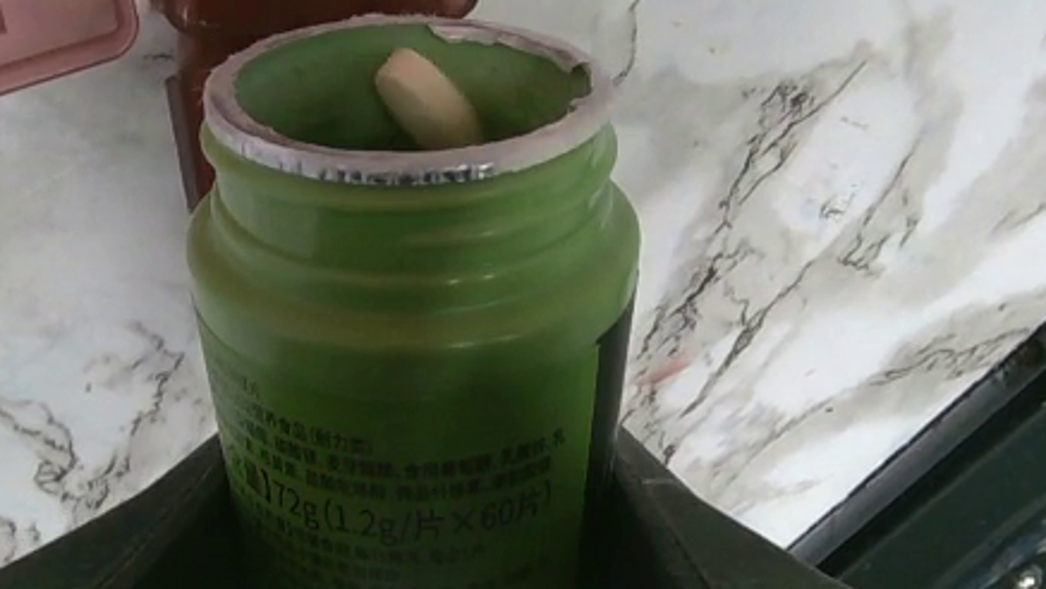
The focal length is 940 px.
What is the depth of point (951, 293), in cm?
21.6
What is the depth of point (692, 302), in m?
0.197
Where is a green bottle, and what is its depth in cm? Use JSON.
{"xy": [412, 312], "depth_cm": 8.6}
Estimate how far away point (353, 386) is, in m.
0.089
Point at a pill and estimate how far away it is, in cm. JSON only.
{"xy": [424, 101], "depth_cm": 10.9}
